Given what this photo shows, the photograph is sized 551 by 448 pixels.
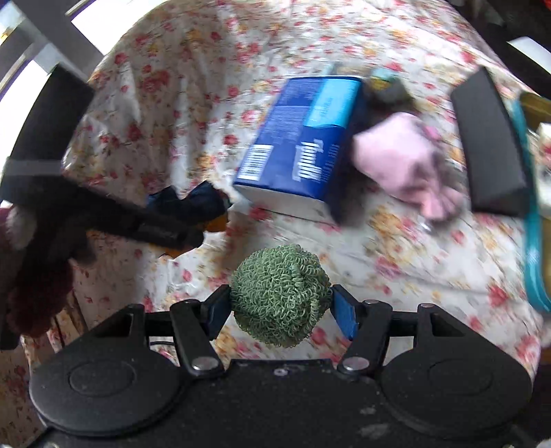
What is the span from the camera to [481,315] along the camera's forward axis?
0.158 metres

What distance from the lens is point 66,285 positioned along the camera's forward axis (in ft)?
0.388

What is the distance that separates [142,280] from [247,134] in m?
0.240

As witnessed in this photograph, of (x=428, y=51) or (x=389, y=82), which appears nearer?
(x=389, y=82)

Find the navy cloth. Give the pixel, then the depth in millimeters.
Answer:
(193, 203), 219 millimeters

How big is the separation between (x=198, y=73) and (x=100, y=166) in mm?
214

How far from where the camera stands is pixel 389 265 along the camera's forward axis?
20.4cm

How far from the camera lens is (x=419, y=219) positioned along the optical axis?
208mm

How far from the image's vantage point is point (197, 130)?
0.346m

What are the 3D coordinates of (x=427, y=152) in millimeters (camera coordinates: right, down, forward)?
(115, -59, 175)

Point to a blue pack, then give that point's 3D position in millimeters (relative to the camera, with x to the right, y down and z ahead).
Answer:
(307, 145), at (21, -70, 211)

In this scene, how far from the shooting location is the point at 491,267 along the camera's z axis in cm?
16.8

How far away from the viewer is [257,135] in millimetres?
239

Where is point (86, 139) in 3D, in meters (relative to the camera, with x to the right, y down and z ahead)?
(-0.256, -0.115, 0.250)

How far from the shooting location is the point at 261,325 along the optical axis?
4.44 inches

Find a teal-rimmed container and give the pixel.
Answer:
(532, 221)

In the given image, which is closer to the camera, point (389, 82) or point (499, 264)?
point (499, 264)

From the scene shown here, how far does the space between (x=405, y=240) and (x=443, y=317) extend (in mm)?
143

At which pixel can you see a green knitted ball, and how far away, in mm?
(279, 293), 112 mm

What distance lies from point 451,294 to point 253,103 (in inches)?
13.89

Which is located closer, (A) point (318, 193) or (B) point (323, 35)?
(A) point (318, 193)

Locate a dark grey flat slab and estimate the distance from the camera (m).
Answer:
(489, 145), 0.168 m
